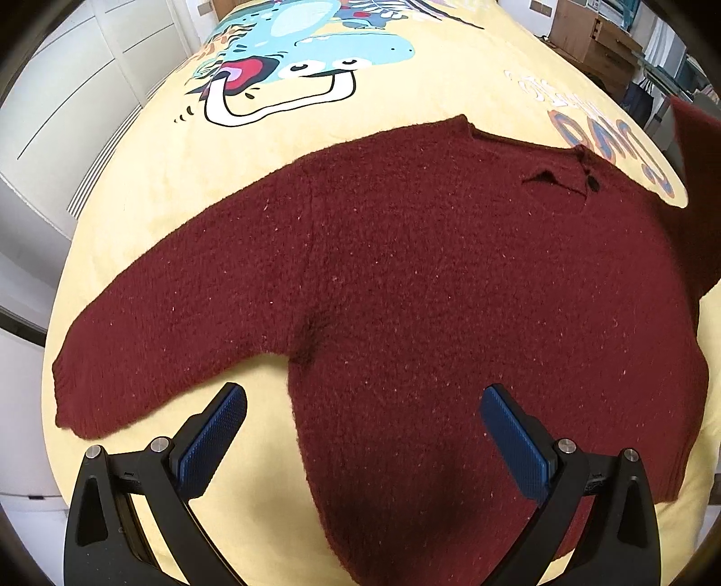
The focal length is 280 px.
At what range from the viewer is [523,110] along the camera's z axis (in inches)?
11.57

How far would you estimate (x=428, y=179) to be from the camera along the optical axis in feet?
0.72

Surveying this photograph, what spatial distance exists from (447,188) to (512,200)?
62 mm

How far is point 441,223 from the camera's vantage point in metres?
0.20

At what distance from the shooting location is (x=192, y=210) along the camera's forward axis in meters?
0.26

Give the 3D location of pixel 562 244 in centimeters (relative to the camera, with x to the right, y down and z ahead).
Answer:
(17.6, -5.3, 19.6)

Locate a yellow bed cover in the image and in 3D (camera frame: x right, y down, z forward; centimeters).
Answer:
[406,77], at (6.6, -35.7, 32.5)

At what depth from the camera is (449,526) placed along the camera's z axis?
0.447 feet

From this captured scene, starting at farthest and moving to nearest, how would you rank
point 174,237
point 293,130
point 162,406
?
point 293,130 > point 174,237 > point 162,406

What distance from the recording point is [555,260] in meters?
0.19

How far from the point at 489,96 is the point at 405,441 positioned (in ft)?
1.52

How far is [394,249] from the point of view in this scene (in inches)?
7.85

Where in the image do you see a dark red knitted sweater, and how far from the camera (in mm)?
[428,280], 191 mm

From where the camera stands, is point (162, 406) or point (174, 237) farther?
point (174, 237)

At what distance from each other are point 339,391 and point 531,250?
18.4 cm

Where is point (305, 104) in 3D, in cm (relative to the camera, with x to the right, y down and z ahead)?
(-8.1, -27.6, 30.6)

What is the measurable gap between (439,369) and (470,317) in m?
0.04

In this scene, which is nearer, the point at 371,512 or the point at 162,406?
the point at 371,512

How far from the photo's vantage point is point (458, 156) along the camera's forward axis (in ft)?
0.75
